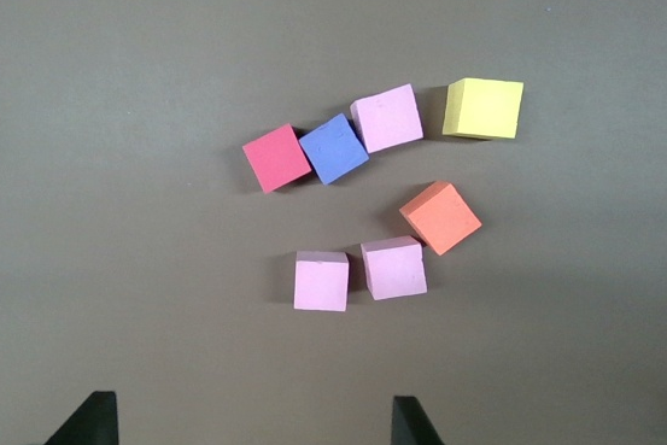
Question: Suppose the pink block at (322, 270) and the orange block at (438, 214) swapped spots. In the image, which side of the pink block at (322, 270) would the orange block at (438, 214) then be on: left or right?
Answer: Left.

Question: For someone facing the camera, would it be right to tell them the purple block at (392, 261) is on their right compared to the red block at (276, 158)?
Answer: No.

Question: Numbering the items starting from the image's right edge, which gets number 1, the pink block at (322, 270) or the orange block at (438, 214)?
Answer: The orange block.

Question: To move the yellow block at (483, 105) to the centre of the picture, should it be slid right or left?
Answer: Left.

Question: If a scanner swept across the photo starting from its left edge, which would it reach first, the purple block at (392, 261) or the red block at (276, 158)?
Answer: The red block.

